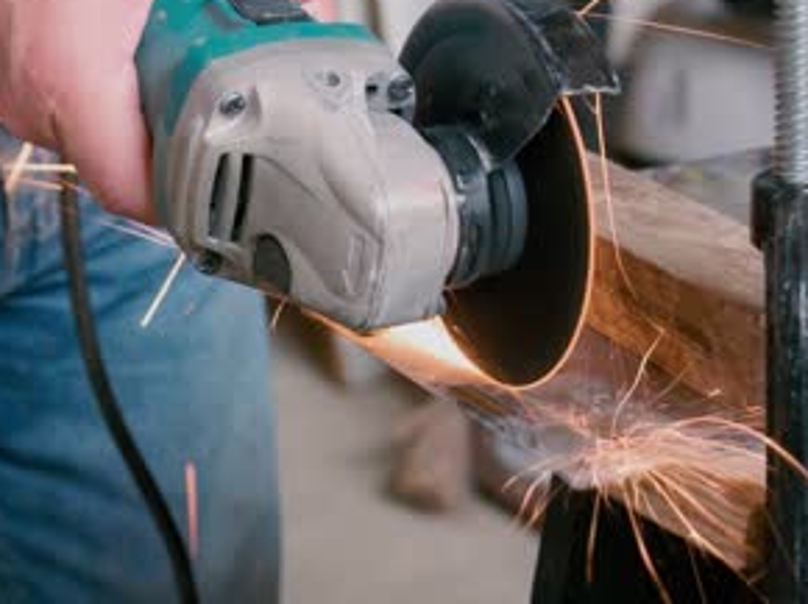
the angle grinder z distance from camera ... 707 millimetres
range to the cutting disc at (533, 134) ... 749 millimetres
estimated depth of the spot at (594, 396) ... 860 millimetres
the cutting disc at (533, 134) to the spot at (594, 396) dist ... 148 millimetres
range to the spot at (675, 257) ... 866 millimetres
lens-to-spot at (59, 391) distance ... 1053 millimetres
depth of the spot at (188, 182) ... 722 millimetres
distance between the angle grinder at (383, 162) and the spot at (59, 391) ... 381 millimetres
